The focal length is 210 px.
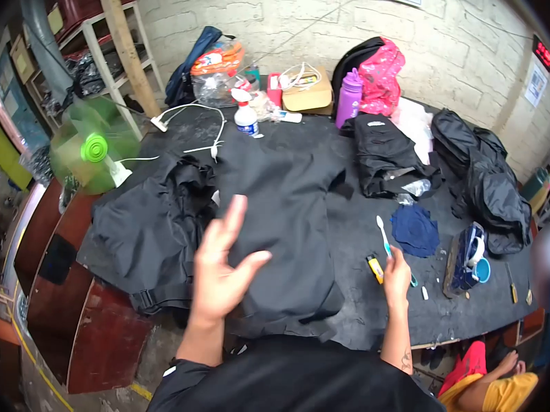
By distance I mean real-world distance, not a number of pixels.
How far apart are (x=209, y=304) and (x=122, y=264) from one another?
24.1cm

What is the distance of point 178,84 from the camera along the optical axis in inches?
30.20

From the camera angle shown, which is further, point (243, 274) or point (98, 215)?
point (98, 215)

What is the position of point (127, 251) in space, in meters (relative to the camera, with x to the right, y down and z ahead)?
(-0.287, 0.091, 0.334)

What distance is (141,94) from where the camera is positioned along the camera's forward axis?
2.778ft

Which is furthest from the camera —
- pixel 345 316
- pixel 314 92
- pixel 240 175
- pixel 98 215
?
pixel 314 92

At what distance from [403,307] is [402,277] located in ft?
0.216

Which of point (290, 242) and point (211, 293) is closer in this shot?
point (211, 293)

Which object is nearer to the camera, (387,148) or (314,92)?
(387,148)

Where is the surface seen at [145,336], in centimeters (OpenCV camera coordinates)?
(-79.1, 81.4, 94.3)

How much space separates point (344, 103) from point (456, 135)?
0.495 metres

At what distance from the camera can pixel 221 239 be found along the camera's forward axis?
0.726 feet

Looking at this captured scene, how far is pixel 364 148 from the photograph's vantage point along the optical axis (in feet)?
1.966

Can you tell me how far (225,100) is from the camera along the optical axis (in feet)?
2.792

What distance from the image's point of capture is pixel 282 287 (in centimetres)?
24.6

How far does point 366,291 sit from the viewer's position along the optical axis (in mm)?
461

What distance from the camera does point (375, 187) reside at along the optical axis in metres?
0.585

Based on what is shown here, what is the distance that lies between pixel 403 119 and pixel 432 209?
0.390m

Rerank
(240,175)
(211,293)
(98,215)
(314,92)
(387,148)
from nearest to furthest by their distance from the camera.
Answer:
(211,293), (240,175), (98,215), (387,148), (314,92)

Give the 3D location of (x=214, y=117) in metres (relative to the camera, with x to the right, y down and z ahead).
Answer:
(-0.261, -0.386, 0.835)

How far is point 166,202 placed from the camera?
0.370 metres

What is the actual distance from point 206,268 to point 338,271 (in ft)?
1.212

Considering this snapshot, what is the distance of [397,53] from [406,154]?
39.7 centimetres
